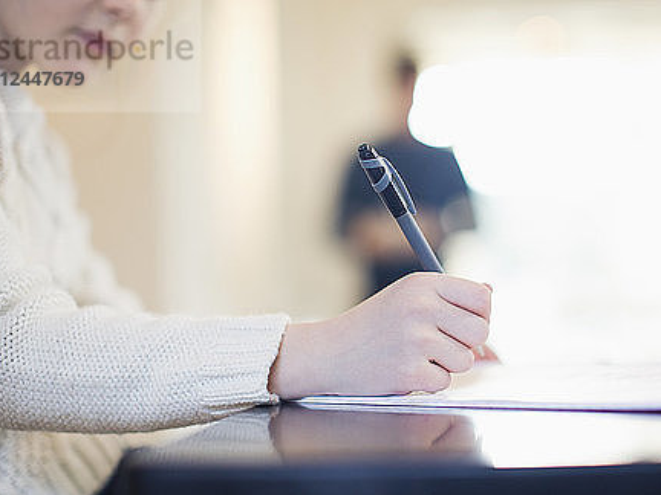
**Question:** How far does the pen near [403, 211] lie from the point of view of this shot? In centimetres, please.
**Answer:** 84.4 cm.

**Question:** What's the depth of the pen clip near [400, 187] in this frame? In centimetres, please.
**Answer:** 84.4 cm.

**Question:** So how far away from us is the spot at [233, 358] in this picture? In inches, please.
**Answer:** 29.5 in.

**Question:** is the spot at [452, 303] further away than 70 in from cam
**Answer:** No.

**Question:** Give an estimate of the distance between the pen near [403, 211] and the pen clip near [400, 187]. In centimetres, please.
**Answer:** 1.3 cm.

